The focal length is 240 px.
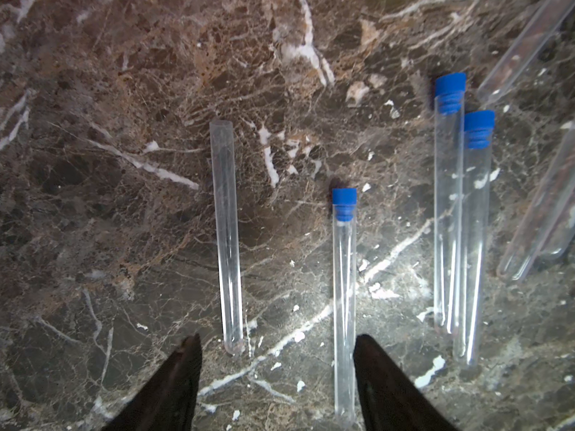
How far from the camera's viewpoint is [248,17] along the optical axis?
0.157 metres

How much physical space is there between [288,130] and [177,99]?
3.12 inches

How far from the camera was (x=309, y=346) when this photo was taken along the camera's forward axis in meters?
0.182

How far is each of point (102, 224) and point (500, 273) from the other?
0.285m

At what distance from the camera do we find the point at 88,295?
0.580 ft

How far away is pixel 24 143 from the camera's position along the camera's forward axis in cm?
16.4

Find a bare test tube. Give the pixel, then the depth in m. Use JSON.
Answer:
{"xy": [228, 239], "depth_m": 0.171}

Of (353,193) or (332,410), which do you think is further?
(332,410)

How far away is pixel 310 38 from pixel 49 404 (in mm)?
326

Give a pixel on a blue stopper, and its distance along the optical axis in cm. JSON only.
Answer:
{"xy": [345, 203], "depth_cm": 15.7}

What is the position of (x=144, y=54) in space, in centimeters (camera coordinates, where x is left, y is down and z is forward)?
(9.9, -10.4, 15.9)

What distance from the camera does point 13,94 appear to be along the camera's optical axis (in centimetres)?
16.1

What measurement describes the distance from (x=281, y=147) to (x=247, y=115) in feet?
0.101

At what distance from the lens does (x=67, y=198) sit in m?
0.169

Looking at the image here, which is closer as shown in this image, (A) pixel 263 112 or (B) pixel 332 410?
(A) pixel 263 112

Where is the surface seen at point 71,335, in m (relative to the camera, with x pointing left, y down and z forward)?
(0.167, 0.087, 0.180)

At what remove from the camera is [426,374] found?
0.185 metres

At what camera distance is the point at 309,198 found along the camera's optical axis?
0.557ft
